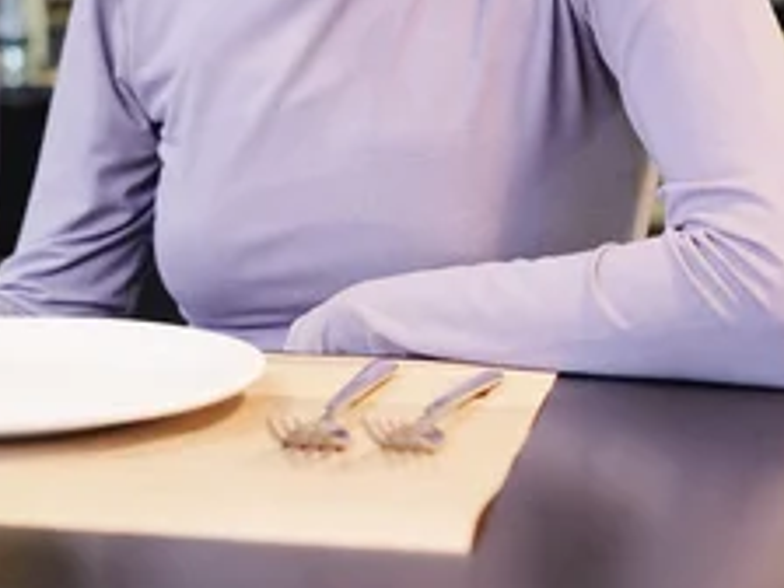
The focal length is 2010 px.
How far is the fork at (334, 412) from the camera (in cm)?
89.3
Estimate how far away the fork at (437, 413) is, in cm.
89.2
